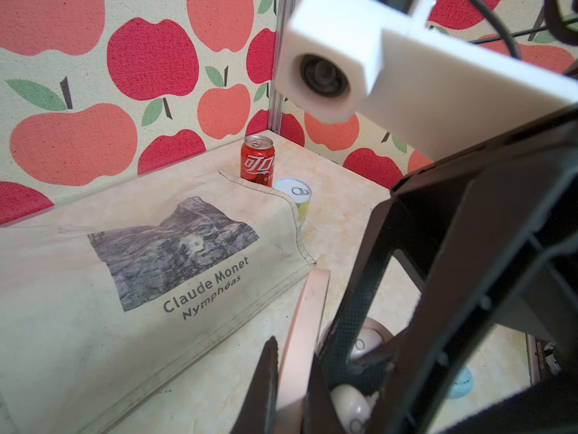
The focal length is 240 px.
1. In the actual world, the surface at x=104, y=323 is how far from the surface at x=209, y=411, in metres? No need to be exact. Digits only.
0.13
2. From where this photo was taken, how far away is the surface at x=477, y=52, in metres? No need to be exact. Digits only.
0.07
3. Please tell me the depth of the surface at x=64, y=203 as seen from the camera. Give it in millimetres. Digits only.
454
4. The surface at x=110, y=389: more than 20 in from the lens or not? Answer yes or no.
no
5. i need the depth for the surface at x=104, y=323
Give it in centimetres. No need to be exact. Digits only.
22
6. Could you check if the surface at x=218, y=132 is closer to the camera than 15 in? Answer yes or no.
no
